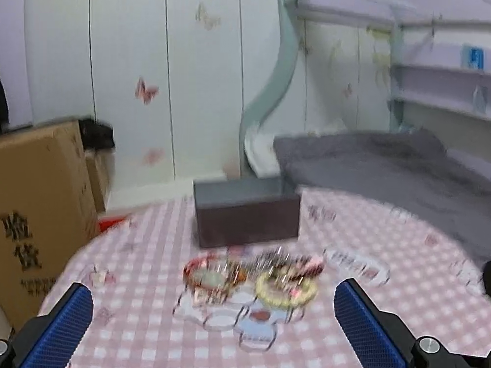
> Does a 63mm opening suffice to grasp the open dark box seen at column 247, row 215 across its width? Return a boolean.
false
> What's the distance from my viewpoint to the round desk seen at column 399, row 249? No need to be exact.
roughly 360mm
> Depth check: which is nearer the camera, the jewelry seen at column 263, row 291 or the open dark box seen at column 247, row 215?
the jewelry
